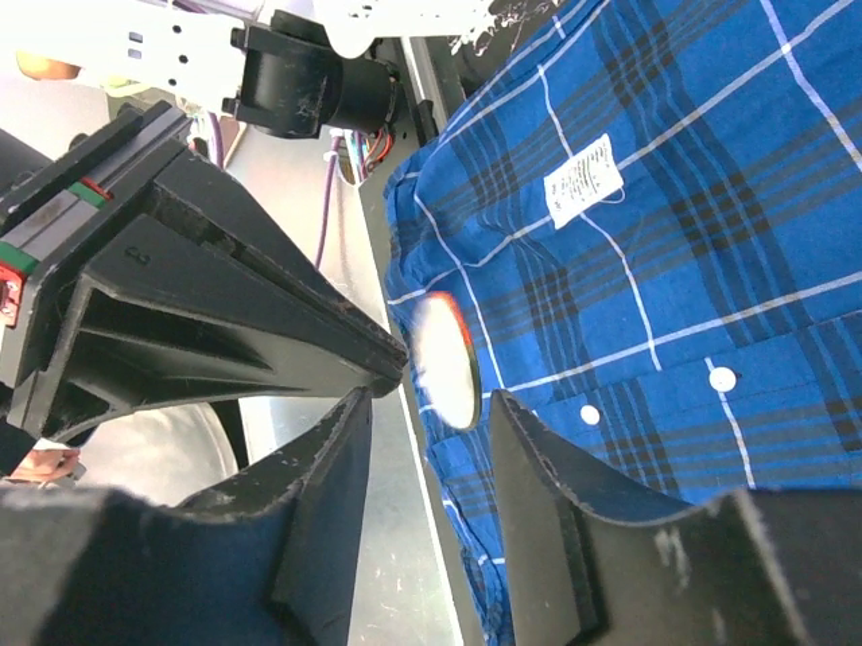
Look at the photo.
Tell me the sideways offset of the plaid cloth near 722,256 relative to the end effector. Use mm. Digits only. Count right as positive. 152
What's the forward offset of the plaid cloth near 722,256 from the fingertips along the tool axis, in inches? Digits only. 4.9
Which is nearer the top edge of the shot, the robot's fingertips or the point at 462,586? the robot's fingertips
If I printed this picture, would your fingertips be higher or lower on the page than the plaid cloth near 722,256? lower
